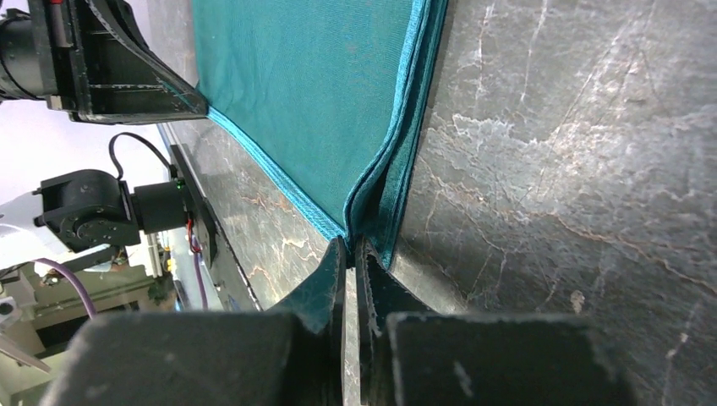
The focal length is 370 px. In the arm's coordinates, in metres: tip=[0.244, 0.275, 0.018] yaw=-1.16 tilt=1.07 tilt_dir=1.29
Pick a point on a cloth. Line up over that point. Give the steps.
Cloth: at (314, 67)
Going straight down, the gripper lands at: (377, 238)
Offset right in the image ≈ -0.046 m
Offset up in the image ≈ 0.071 m
Image right, in the arm's axes = (cos(yaw), sin(yaw)) = (cos(-1.16), sin(-1.16)) = (0.399, -0.917)
Image up, in the arm's axes = (-sin(yaw), cos(yaw)) = (0.917, 0.399)
Move = offset right * image right + offset up * image up = -0.046 * (0.399, -0.917) + 0.071 * (0.917, 0.399) = (0.047, 0.071) m
Target = tip + move = (0.244, 0.275) + (0.047, 0.071) = (0.291, 0.346) m
Distance to move = sqrt(0.047^2 + 0.071^2) = 0.085 m
Lined up to begin with (within 0.02 m)? 0.085 >= 0.02, so no
